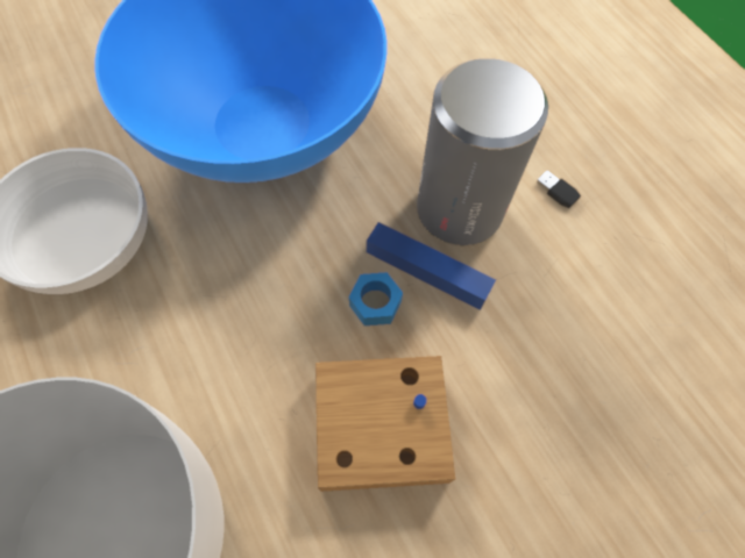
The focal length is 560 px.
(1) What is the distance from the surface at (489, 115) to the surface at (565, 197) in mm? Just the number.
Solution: 142
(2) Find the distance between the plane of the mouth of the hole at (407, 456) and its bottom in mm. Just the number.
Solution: 16
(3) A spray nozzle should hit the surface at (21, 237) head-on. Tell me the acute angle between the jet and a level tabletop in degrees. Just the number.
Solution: 90
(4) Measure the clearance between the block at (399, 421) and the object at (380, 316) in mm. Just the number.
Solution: 32
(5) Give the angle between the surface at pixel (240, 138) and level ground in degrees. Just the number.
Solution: 0
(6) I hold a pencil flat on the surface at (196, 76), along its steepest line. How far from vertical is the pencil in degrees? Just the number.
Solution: 50
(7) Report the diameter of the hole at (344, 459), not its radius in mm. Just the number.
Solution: 10
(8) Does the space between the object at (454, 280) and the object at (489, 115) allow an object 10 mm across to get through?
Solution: yes
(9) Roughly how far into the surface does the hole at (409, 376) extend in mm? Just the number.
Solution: 20
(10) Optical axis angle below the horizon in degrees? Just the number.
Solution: 66
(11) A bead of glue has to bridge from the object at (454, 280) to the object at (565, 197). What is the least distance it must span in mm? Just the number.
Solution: 92
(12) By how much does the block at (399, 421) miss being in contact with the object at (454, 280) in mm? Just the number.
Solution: 52
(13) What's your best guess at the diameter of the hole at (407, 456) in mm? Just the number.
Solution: 10
